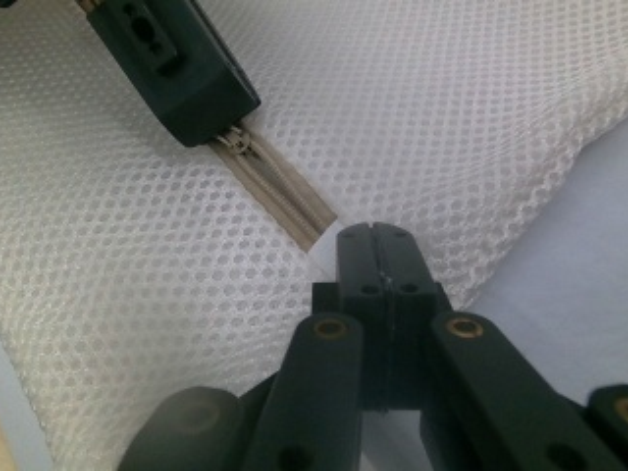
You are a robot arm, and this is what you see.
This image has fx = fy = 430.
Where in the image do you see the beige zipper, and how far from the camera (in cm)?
<285, 197>, 10.5 cm

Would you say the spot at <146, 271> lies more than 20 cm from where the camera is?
No

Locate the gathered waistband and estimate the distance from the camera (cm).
The camera can't see the gathered waistband from here.

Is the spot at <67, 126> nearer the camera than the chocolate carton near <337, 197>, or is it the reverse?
I don't see a chocolate carton.

